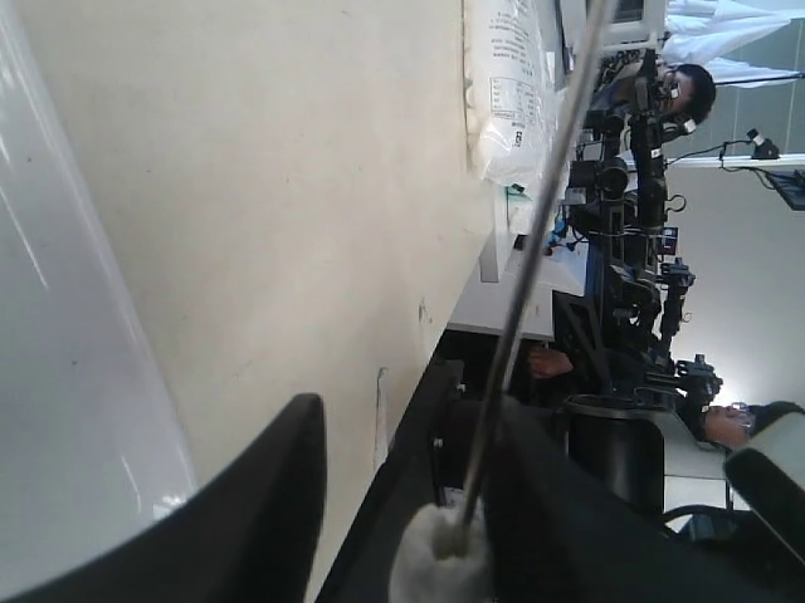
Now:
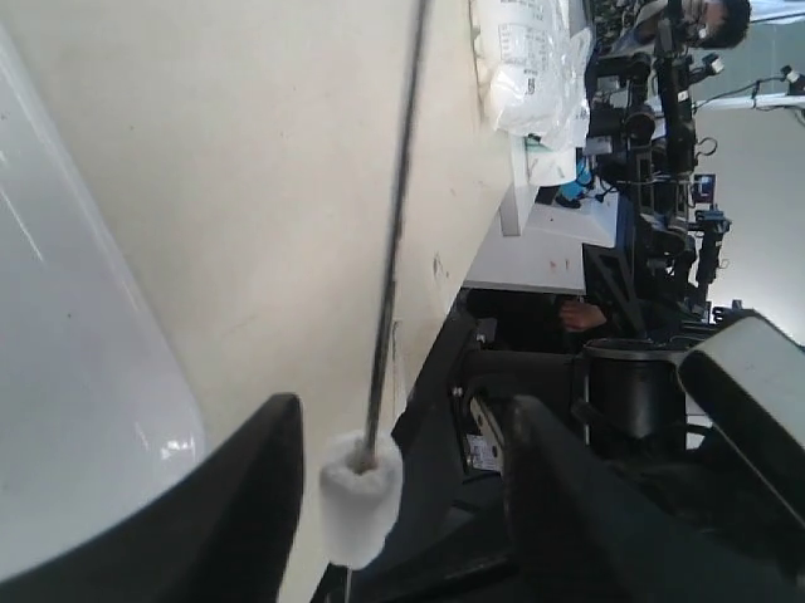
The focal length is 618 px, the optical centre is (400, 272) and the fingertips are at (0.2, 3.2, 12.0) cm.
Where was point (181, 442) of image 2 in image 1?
[173, 497]
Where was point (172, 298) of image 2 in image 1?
[174, 342]
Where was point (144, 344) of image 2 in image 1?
[144, 391]
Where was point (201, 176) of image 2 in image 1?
[211, 219]
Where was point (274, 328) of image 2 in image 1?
[268, 374]
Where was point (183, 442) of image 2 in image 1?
[174, 497]
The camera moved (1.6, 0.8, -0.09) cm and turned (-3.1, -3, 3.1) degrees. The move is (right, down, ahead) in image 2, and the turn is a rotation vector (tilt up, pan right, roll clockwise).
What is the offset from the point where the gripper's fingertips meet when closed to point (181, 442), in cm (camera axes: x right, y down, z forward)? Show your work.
Match in image 1: (173, 497)
Lens distortion: small
With the camera's turn undone = (173, 497) rotated by (3.1, 3, -3.1) degrees = (224, 467)
Parallax in x = 224 − 181 = 43 px
Pixels from centre = 224 − 400 = -176 px
Depth = (focal length × move right − pixels from centre × move ahead) ÷ parallax = (618 × 1.6 − (-176) × (-0.09)) ÷ 43 = (988.8 − 15.84) ÷ 43 = 972.96 ÷ 43 = 22.6 cm
Right of the camera = (x − centre x) × depth ÷ focal length = (181 − 400) × 22.6 ÷ 618 = -8.0 cm
Down from the camera = (y − centre y) × depth ÷ focal length = (442 − 272) × 22.6 ÷ 618 = 6.2 cm
From the fingertips = (right, down, depth) − fingertips = (-8.0, 6.2, 22.6) − (0.2, 3.2, 12.0) = (-8.2, 3.0, 10.6) cm
Is that point where the fingertips would close? no
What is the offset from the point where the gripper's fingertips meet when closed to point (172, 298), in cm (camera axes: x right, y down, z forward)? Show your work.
Match in image 1: (174, 342)
Lens distortion: small
With the camera's turn undone = (174, 342) rotated by (3.1, 3, -3.1) degrees = (214, 318)
Parallax in x = 214 − 172 = 42 px
Pixels from centre = 214 − 400 = -186 px
Depth = (focal length × move right − pixels from centre × move ahead) ÷ parallax = (618 × 1.6 − (-186) × (-0.09)) ÷ 42 = (988.8 − 16.74) ÷ 42 = 972.06 ÷ 42 = 23.1 cm
Right of the camera = (x − centre x) × depth ÷ focal length = (172 − 400) × 23.1 ÷ 618 = -8.5 cm
Down from the camera = (y − centre y) × depth ÷ focal length = (298 − 272) × 23.1 ÷ 618 = 1.0 cm
From the fingertips = (right, down, depth) − fingertips = (-8.5, 1.0, 23.1) − (0.2, 3.2, 12.0) = (-8.7, -2.2, 11.1) cm
Is that point where the fingertips would close? no
